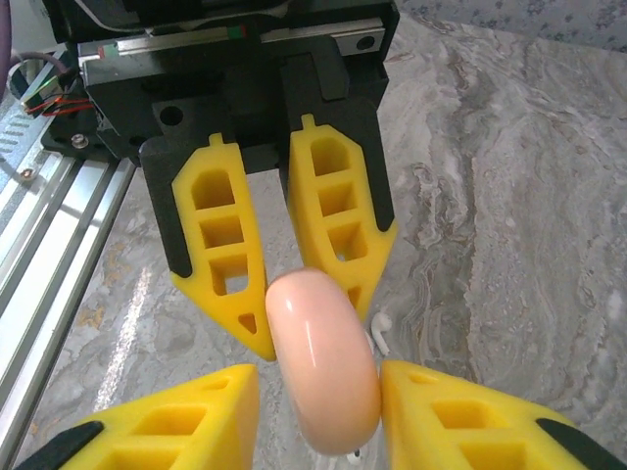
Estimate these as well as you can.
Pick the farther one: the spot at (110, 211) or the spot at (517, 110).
the spot at (517, 110)
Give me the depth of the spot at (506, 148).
~435 millimeters
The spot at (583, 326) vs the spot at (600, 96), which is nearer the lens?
the spot at (583, 326)
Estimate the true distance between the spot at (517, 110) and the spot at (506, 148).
~79 millimeters
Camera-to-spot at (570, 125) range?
~474 millimeters
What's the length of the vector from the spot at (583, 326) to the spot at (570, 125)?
~275 millimeters
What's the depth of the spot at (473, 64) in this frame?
~515 millimeters
